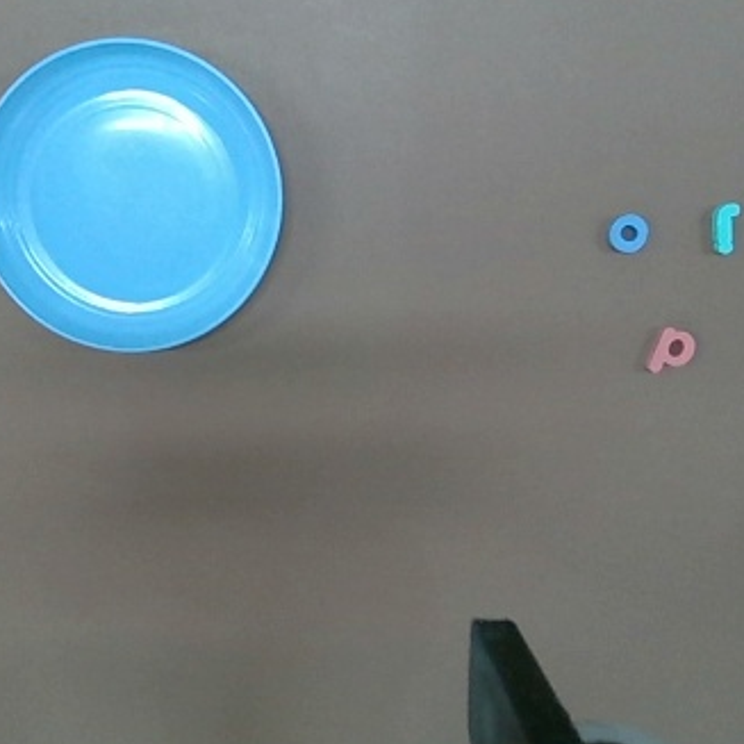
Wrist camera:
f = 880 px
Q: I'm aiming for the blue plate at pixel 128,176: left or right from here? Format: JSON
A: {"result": "left"}
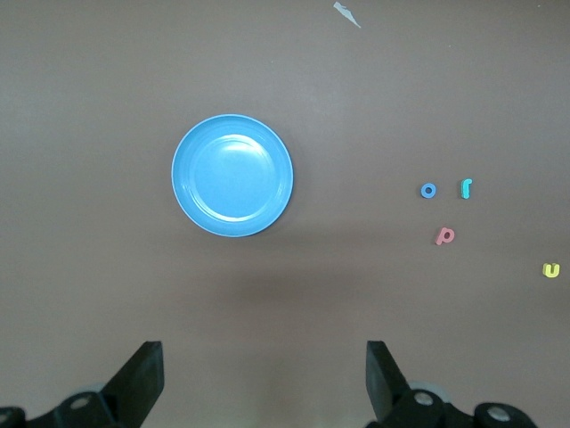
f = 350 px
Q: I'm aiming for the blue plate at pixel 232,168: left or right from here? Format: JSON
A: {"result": "left"}
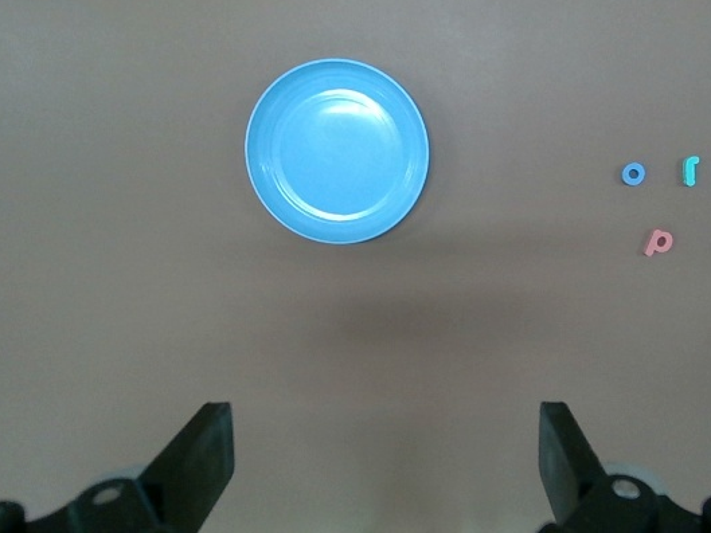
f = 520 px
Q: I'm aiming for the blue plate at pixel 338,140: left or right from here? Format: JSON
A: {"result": "left"}
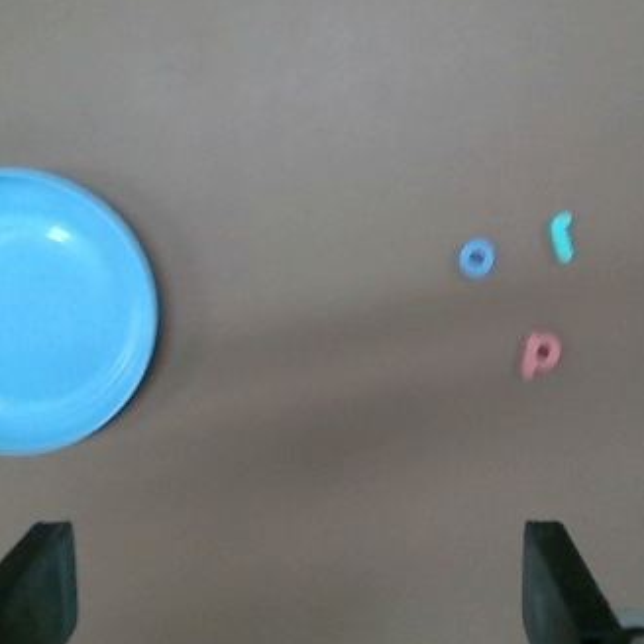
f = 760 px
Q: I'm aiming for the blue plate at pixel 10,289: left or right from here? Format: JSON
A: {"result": "left"}
